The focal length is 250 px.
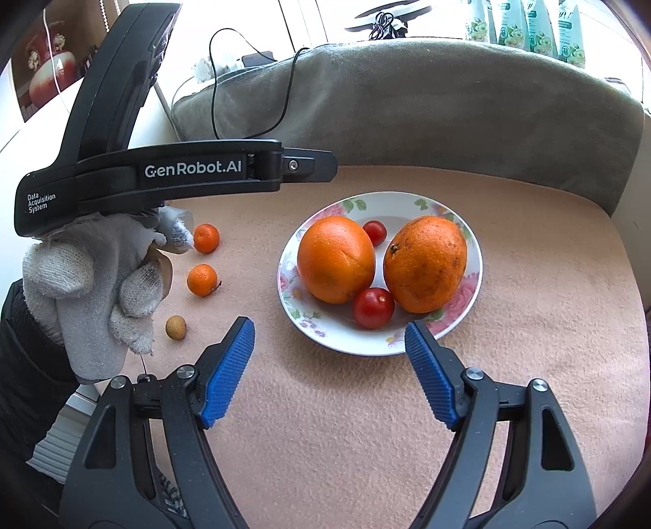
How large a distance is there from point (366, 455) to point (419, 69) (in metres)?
0.359

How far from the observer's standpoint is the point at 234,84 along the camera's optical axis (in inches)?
11.85

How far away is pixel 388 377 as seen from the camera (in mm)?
164

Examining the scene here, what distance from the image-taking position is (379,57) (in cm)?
21.6

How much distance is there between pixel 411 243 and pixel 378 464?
15.3cm

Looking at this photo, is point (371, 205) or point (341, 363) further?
point (371, 205)

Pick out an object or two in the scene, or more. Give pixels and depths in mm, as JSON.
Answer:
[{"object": "brown longan", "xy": [175, 326], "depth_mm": 222}, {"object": "table", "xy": [366, 427], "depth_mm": 142}, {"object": "floral plate", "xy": [474, 260], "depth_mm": 181}]

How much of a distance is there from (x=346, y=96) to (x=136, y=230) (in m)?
0.274

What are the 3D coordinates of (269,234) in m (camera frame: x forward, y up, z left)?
(0.317, 0.030, 0.075)

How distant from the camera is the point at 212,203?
1.398ft

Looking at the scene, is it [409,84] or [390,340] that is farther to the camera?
[409,84]

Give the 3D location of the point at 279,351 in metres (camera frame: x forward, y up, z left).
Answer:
(0.201, -0.081, 0.041)

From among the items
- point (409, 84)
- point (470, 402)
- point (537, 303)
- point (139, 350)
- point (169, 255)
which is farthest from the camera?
point (169, 255)

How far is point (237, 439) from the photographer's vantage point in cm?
15.0

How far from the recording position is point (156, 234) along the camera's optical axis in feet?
0.360

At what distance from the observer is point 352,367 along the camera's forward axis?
0.177 metres

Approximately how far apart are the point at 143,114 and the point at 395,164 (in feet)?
1.755

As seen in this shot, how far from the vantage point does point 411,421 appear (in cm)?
13.7
